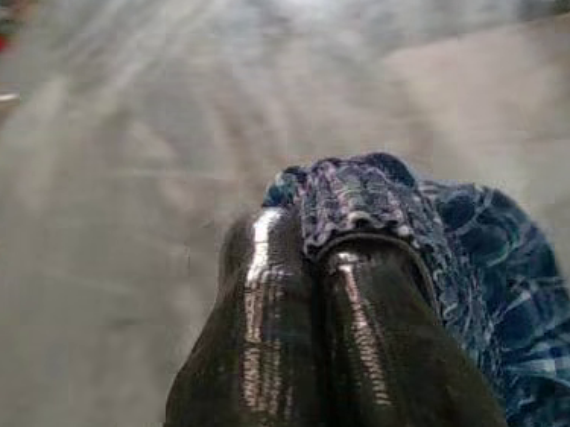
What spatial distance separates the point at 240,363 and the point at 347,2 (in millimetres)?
1173

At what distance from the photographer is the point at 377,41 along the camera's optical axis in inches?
42.19

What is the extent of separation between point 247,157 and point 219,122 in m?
0.126

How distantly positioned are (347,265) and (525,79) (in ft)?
2.961

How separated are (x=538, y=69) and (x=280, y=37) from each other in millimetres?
521

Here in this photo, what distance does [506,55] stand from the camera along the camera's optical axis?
0.918 meters

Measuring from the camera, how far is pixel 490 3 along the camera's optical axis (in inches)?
38.26

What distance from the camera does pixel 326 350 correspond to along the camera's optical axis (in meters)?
0.067

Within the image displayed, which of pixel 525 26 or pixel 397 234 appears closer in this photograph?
pixel 397 234

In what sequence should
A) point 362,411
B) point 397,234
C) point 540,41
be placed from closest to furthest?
point 362,411, point 397,234, point 540,41

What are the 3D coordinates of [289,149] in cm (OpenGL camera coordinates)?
(0.9, 11.1, -107.6)

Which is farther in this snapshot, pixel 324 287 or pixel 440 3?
pixel 440 3

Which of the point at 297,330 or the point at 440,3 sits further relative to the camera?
the point at 440,3

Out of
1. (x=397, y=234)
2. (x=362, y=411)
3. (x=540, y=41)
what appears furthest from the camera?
(x=540, y=41)

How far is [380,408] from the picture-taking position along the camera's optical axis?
0.058 m

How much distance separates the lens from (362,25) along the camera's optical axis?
1.108 metres

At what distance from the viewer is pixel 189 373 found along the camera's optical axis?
0.066 metres

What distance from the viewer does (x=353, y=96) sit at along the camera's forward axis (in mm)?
1048

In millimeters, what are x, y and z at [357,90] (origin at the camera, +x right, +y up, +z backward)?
(125, 210, -1048)

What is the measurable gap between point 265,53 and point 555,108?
0.579 meters

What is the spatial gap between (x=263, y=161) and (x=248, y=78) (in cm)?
21.7

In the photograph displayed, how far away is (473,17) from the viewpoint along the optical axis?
3.212 feet

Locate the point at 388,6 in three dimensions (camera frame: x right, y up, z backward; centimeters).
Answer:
(18.5, 36.9, -109.3)
